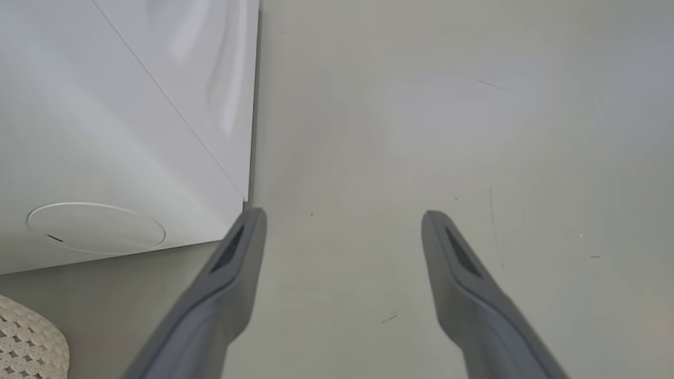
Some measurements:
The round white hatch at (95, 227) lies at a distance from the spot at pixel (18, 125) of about 5.3 inches.
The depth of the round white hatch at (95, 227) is 13.0 inches.
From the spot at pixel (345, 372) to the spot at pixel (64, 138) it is 10.0 inches.
